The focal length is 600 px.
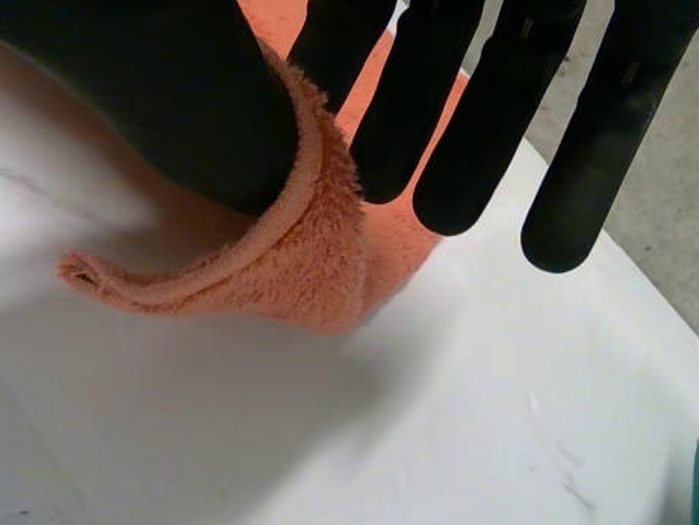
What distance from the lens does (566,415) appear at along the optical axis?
0.855 ft

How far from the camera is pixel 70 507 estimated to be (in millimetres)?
113

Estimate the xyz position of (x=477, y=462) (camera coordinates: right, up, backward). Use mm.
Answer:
(43, -67, -200)

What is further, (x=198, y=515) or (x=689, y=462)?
(x=689, y=462)

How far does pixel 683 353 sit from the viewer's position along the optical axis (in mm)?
470

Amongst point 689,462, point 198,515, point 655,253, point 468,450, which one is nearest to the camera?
point 198,515

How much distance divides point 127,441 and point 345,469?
6.0 centimetres

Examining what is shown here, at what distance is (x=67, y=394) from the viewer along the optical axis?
12.5 centimetres

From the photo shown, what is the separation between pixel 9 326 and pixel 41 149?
2.18 inches

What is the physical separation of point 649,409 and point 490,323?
0.14m

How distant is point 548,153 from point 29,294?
0.54 meters

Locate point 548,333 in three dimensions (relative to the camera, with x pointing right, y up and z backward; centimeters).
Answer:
(10.4, -3.7, -30.7)

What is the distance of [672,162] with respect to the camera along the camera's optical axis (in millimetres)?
531

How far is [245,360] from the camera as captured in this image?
0.16m

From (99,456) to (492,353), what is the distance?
173 millimetres

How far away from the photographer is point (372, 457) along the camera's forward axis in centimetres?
17.0

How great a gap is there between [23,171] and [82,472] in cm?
7.8

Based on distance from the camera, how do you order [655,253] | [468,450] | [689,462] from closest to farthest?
[468,450] < [689,462] < [655,253]

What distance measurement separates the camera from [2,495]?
0.11 metres

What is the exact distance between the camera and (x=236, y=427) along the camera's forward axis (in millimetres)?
145

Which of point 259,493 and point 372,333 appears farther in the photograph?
point 372,333

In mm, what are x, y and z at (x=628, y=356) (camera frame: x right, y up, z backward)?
(176, -59, -370)

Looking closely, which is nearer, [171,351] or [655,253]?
[171,351]
